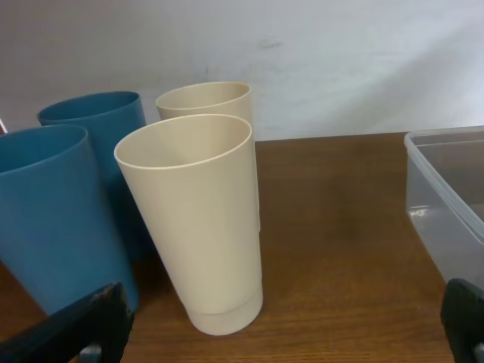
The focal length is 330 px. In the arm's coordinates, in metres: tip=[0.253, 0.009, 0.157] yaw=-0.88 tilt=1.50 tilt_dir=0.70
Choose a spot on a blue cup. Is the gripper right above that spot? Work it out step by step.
Blue cup: pixel (38, 213)
Spot straight below the gripper: below the image
Gap right in the image ≈ -0.165 m
Gap up in the image ≈ 0.107 m
Image right, in the arm's axes = (cos(yaw), sin(yaw)) = (cos(-0.88), sin(-0.88)) = (0.637, -0.771)
Image up, in the arm's axes = (-sin(yaw), cos(yaw)) = (0.771, 0.637)
Move = gap right · image right + gap up · image up = -0.165 · (0.637, -0.771) + 0.107 · (0.771, 0.637) = (-0.023, 0.195) m
Target = tip + move = (0.253, 0.009) + (-0.023, 0.195) = (0.230, 0.204) m
Length of the move = √((-0.023)² + 0.195²) = 0.196 m
Lined up (within 0.02 m)? 0.196 ≥ 0.02, so no
